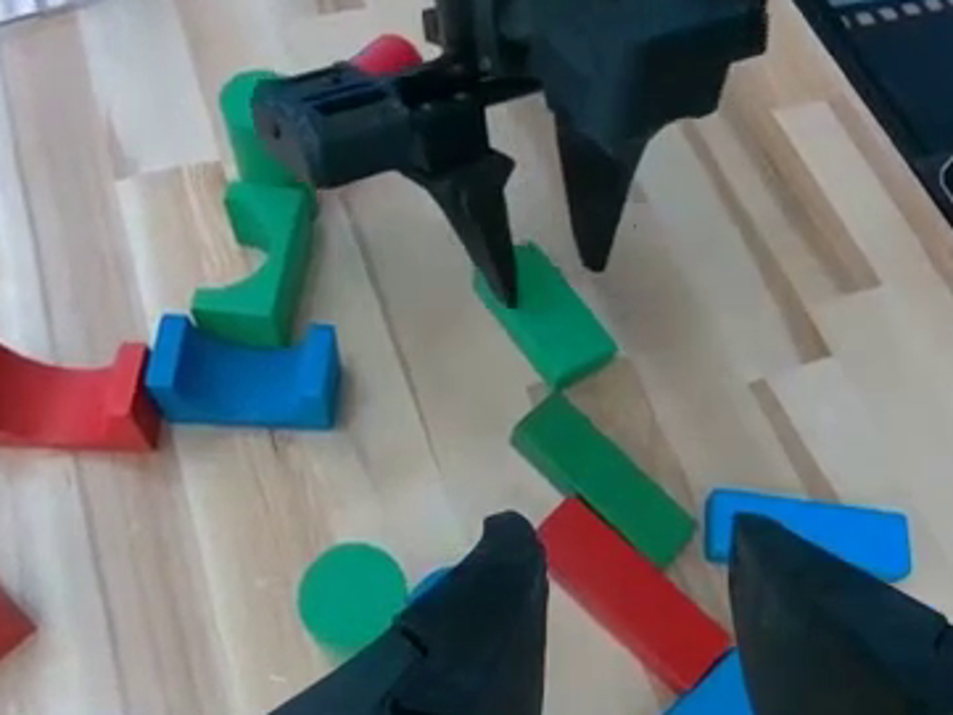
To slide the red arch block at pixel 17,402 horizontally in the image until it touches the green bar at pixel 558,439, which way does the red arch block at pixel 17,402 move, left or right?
right
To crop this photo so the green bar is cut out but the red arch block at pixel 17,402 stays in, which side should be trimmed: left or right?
right
